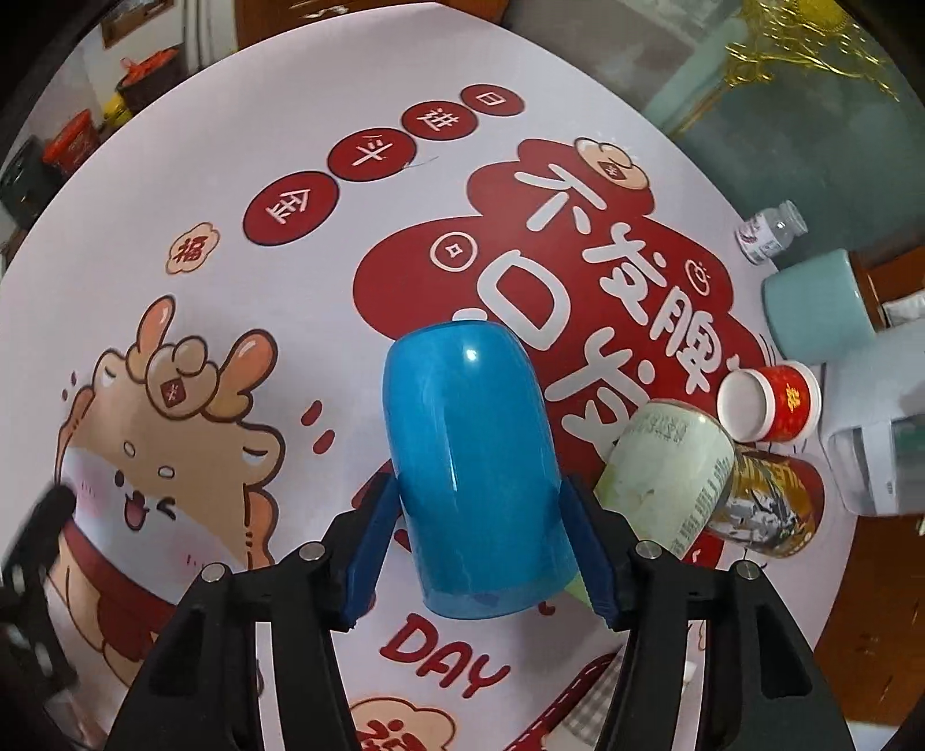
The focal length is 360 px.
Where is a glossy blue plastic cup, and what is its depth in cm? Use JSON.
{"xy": [472, 463], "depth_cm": 10.5}
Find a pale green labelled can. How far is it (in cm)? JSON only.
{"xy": [671, 468], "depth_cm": 14.0}
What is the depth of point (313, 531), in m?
0.147
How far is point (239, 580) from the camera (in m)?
0.063
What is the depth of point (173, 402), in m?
0.135
